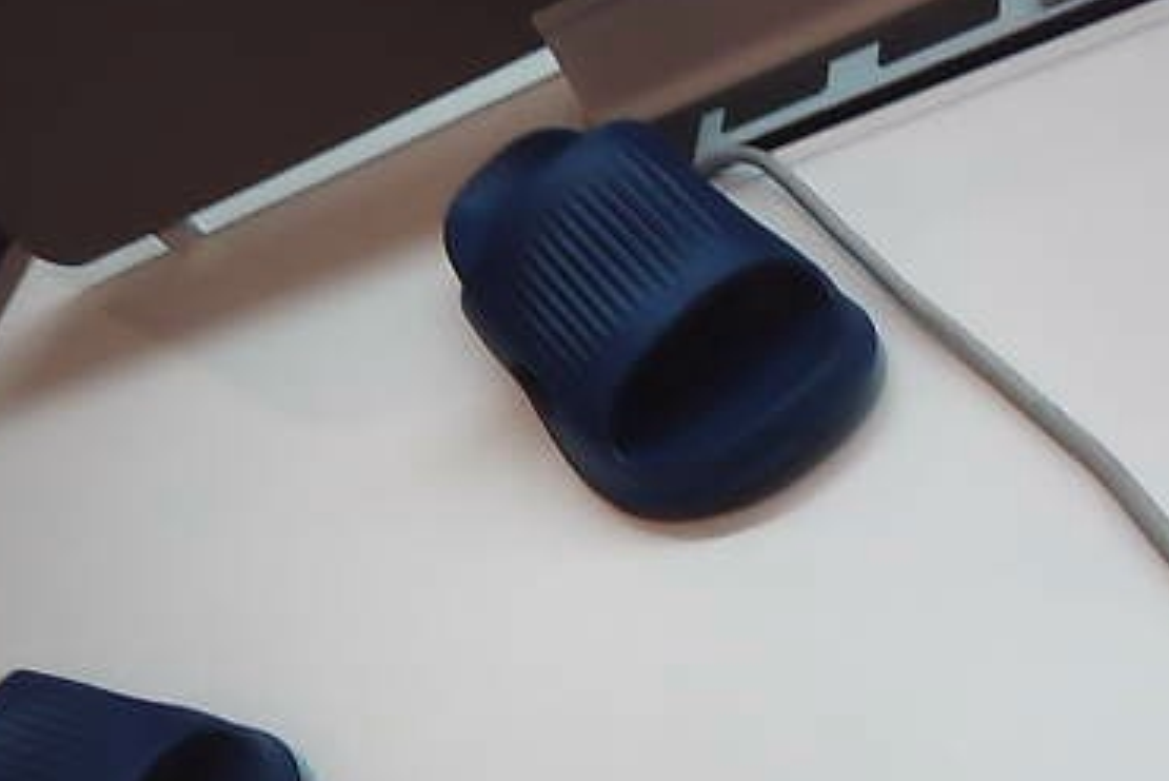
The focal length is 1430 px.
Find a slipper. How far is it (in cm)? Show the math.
Pixel: (684, 355)
Opposite edges: (545, 420), (748, 216)
Span in pixels = √((748 - 545)² + (420 - 216)²) = 288 px
Actual span ≈ 10.7 cm
Depth = focal length · actual span / span in pixels = 1430 · 10.7 / 288 = 53.1 cm
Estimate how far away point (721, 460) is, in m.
0.484
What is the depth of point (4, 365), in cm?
98.2
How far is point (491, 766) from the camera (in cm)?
49.3
